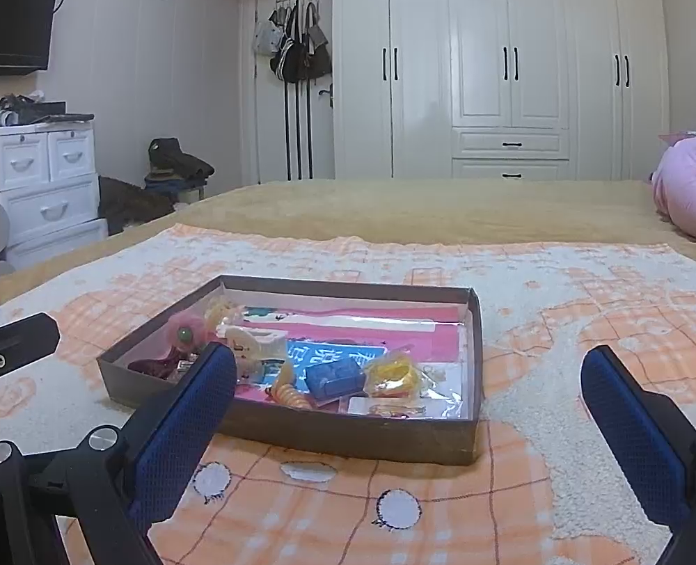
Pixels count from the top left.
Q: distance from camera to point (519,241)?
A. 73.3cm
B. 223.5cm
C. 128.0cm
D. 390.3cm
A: A. 73.3cm
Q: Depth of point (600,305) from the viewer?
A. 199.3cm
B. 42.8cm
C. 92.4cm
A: B. 42.8cm
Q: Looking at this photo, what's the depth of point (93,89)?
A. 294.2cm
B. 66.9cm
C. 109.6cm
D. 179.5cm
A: D. 179.5cm
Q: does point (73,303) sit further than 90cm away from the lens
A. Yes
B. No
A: B. No
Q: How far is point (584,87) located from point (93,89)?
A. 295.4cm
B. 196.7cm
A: A. 295.4cm
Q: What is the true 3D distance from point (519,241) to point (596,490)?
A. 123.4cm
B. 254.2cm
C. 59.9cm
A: C. 59.9cm
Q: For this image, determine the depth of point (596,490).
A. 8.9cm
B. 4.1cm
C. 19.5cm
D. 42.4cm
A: C. 19.5cm
